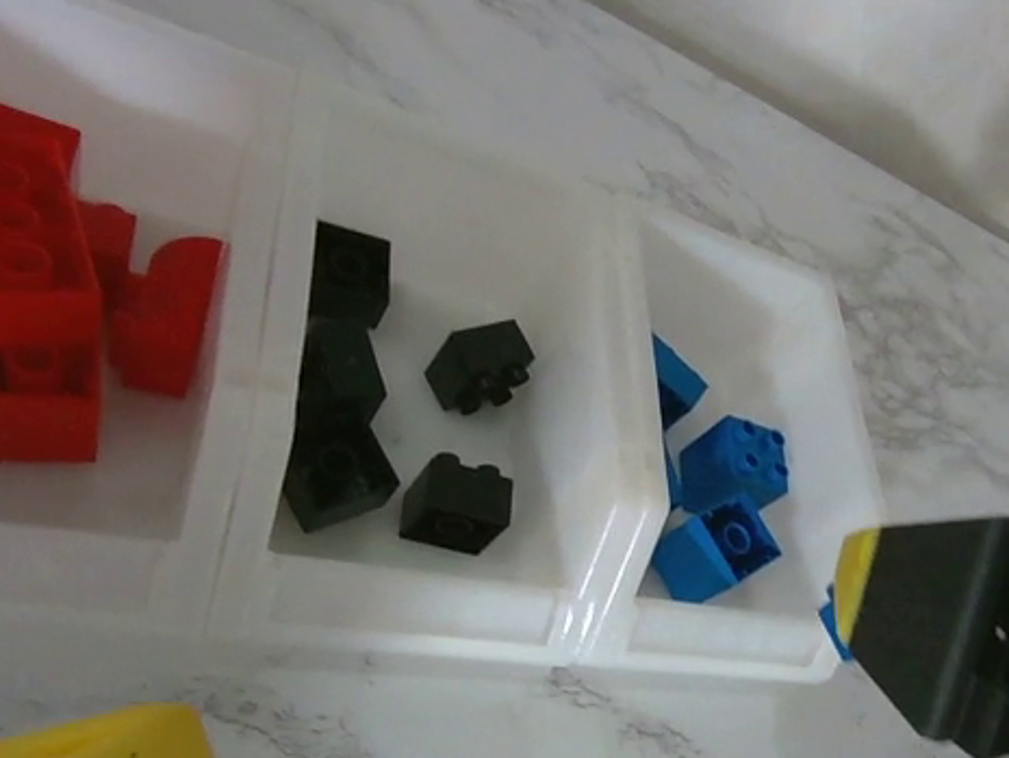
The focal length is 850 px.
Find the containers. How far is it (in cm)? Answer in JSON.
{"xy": [409, 620], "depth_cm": 26.3}
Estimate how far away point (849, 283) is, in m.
0.560
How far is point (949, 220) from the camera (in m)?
0.683
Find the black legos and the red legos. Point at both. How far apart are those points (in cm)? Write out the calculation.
Black legos: pixel (350, 405), depth ~ 29.4 cm
Red legos: pixel (27, 274), depth ~ 22.2 cm
Offset in the image plane ~ 6.8 cm
Depth offset = 29.4 - 22.2 = 7.2 cm
Total distance = sqrt(offset in the image plane**2 + depth offset**2) = sqrt(6.8**2 + 7.2**2) = 9.9 cm
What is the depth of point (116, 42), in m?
0.255
